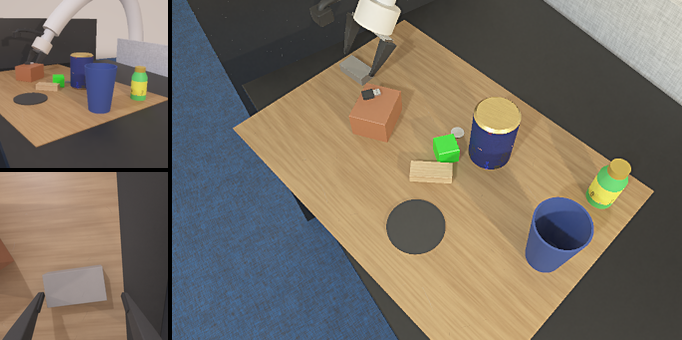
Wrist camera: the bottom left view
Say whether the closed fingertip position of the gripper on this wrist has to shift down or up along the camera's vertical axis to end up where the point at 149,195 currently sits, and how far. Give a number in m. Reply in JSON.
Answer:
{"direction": "up", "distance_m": 0.109}

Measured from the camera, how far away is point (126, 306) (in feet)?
0.364

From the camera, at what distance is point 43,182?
0.135 meters

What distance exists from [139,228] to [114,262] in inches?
1.90

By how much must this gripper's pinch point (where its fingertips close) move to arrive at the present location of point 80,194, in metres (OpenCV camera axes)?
(-0.004, -0.111, 0.009)

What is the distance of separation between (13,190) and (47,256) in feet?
0.286

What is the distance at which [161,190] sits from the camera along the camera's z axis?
132 mm

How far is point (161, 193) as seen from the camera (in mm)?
132

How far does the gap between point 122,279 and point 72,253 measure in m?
0.064

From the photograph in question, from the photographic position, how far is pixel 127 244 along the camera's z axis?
0.136 metres

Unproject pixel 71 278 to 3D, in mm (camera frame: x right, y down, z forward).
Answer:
(-13, 22, 119)

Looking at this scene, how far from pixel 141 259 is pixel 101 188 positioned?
0.094 metres

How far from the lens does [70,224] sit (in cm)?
13.6

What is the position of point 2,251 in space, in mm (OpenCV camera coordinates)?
(-91, -5, 130)

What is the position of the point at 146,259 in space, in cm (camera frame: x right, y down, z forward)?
(7.3, 0.4, 13.5)

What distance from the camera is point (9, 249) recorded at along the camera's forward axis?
0.461 feet

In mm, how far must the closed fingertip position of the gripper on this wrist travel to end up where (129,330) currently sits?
75

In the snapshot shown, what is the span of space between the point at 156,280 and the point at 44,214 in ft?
0.497

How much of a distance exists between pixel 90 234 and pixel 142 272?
0.075 m

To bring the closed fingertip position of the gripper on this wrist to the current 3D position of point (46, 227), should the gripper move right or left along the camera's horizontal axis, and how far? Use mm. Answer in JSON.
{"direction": "left", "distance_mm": 43}

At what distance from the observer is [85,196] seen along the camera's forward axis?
13.4 cm

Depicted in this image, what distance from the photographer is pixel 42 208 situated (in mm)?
137
